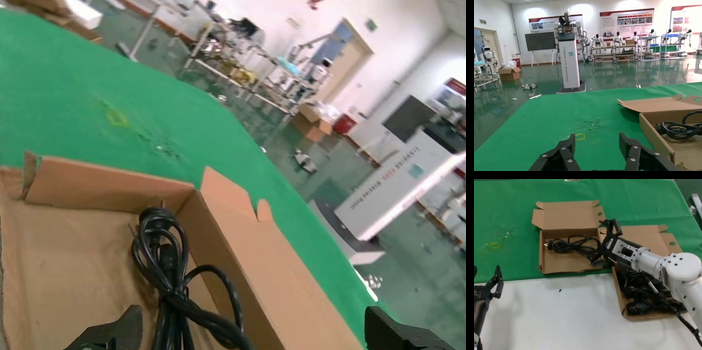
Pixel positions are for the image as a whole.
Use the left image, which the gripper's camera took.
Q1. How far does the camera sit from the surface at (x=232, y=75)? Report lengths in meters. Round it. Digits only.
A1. 4.7

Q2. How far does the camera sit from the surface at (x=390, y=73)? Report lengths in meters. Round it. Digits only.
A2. 6.7

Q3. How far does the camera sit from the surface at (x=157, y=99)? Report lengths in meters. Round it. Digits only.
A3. 0.7

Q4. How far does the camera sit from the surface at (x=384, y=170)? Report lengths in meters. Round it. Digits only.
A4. 2.2

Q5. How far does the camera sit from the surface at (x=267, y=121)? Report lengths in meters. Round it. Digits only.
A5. 4.6

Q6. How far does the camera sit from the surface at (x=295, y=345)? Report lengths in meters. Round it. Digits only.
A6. 0.3

